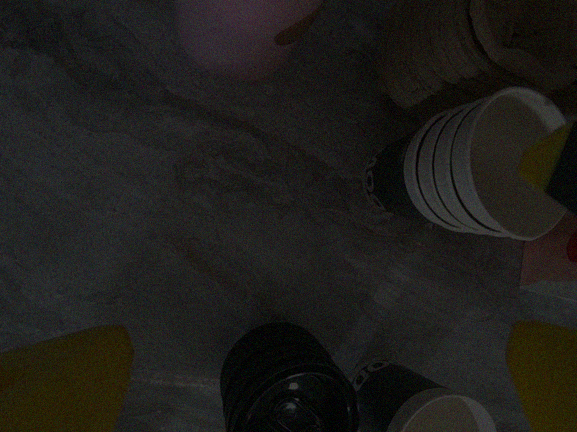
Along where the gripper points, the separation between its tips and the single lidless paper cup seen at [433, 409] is 0.11 metres.
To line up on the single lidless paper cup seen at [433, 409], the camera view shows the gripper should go down.
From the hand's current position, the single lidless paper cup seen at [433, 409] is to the right.
